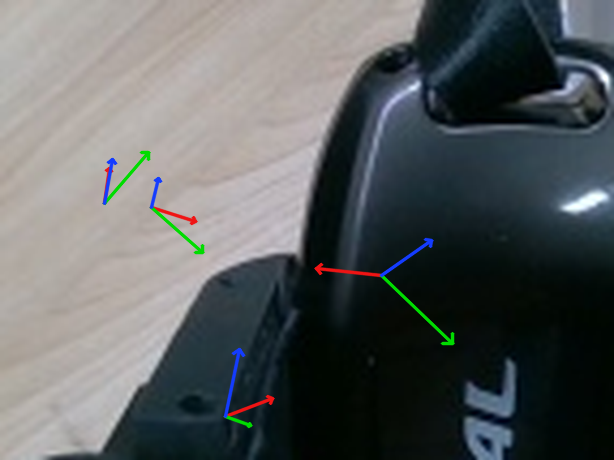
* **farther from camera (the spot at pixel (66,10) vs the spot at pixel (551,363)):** The spot at pixel (66,10).
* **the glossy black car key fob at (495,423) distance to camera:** 9.1 cm.
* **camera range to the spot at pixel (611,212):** 8.8 cm.
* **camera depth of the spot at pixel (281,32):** 31.1 cm.
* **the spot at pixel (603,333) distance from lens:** 8.8 cm.
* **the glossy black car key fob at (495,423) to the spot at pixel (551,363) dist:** 0.8 cm.
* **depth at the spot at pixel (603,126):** 9.0 cm.
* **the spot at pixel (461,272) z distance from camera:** 9.0 cm.
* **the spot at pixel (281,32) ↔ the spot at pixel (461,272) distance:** 23.3 cm.
